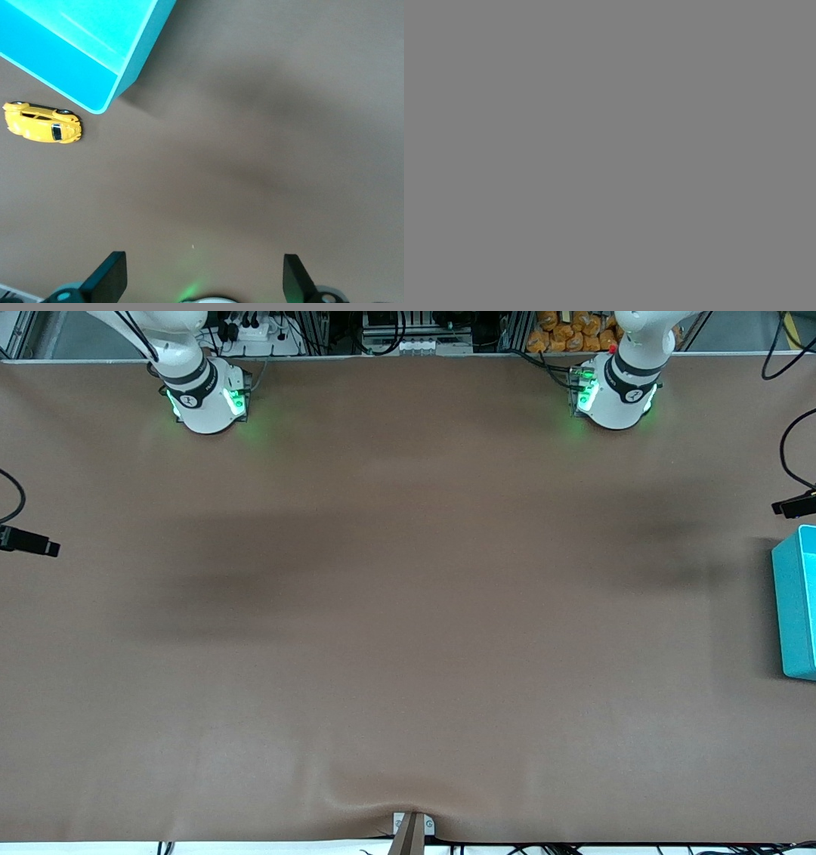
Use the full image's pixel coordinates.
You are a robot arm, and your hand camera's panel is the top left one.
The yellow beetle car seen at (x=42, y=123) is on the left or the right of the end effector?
Left.

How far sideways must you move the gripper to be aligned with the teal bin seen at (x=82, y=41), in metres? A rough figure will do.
Left: 0.17 m.

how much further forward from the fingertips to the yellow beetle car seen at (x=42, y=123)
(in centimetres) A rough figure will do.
21 cm.

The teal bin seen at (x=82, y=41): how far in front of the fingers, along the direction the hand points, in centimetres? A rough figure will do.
19 cm.

